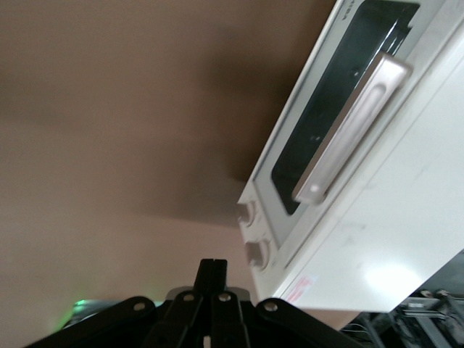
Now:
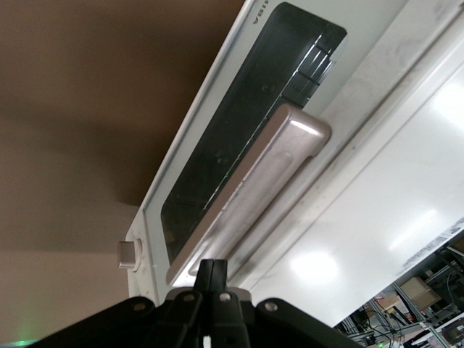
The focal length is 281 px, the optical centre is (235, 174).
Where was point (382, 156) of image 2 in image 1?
[453, 79]
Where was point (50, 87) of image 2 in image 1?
[195, 86]
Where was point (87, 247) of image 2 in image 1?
[203, 218]
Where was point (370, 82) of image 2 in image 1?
[440, 29]
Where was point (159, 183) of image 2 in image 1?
[266, 156]
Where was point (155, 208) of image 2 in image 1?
[264, 174]
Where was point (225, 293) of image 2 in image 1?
on the gripper
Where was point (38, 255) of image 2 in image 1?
[170, 222]
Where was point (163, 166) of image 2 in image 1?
[270, 141]
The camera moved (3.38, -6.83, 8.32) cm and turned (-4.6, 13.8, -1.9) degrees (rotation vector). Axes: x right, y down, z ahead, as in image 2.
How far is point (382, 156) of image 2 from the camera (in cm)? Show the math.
Match in image 1: (453, 79)
Lens distortion: small
Without the rotation = (453, 79) rotated by (4.6, -13.8, 1.9) degrees = (367, 74)
Disparity in y = 74 − 156 = -82 px
Pixels from centre = 74 − 174 = -100 px
Depth = (focal length × move down − pixels from centre × move ahead) ÷ disparity = (281 × (-6.83) − (-100) × 8.32) ÷ (-82) = (-1919.23 − (-832)) ÷ (-82) = -1087.23 ÷ (-82) = 13.3 cm
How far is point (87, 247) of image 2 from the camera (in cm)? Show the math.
Match in image 1: (203, 218)
Lens distortion: small
Without the rotation = (203, 218) rotated by (4.6, -13.8, 1.9) degrees = (131, 195)
Disparity in y = 195 − 247 = -52 px
Pixels from centre = 195 − 174 = 21 px
Depth = (focal length × move down − pixels from centre × move ahead) ÷ disparity = (281 × (-6.83) − 21 × 8.32) ÷ (-52) = (-1919.23 − 174.72) ÷ (-52) = -2093.95 ÷ (-52) = 40.3 cm
